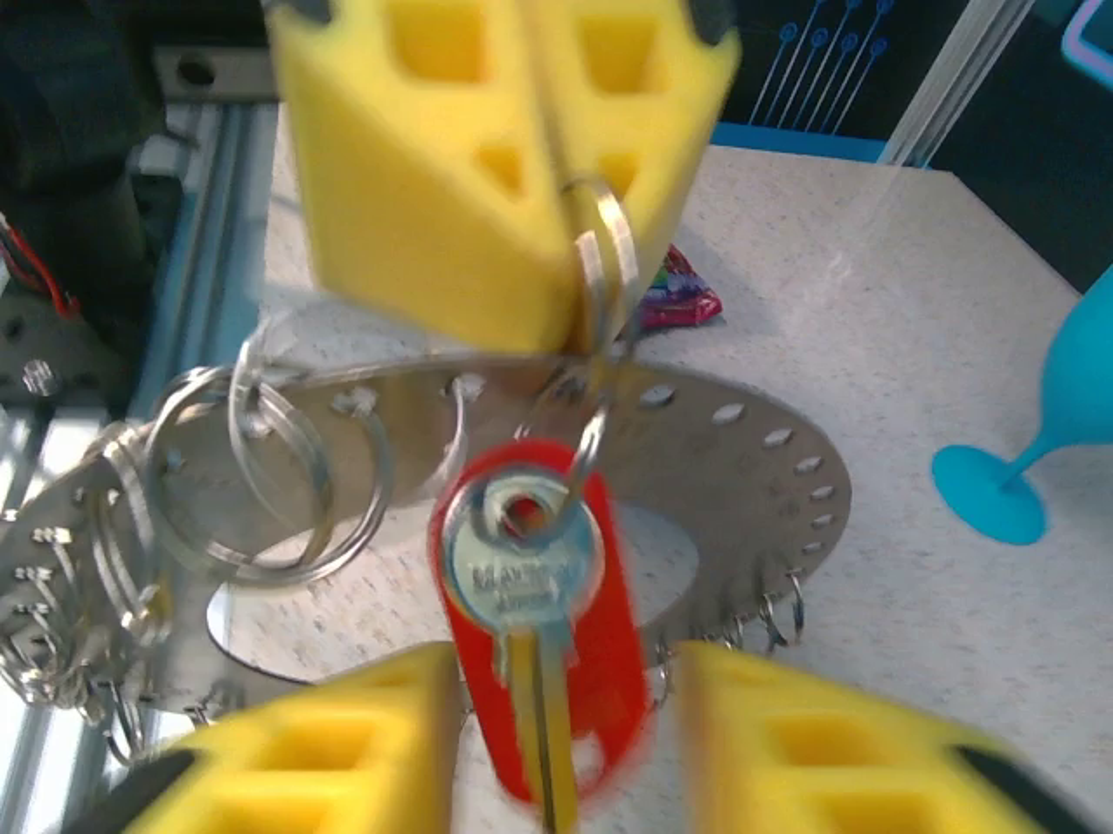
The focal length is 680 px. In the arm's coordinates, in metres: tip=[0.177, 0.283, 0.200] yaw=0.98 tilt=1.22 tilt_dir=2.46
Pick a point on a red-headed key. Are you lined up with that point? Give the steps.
Red-headed key: pixel (534, 600)
Spot straight below the gripper: (569, 676)
Gap right in the picture ≈ -0.009 m
Gap up in the picture ≈ -0.001 m
Picture right, in the arm's axes = (cos(yaw), sin(yaw)) = (cos(0.98), sin(0.98)) = (0.557, 0.830)
Picture up, in the arm's axes = (-sin(yaw), cos(yaw)) = (-0.830, 0.557)
Move = gap right * picture right + gap up * picture up = -0.009 * (0.557, 0.830) + (-0.001) * (-0.830, 0.557) = (-0.004, -0.008) m
New position = tip + move = (0.177, 0.283) + (-0.004, -0.008) = (0.173, 0.275) m
Distance to move = sqrt((-0.004)^2 + (-0.008)^2) = 0.009 m
Lined up (within 0.02 m)? 0.009 < 0.02, so yes
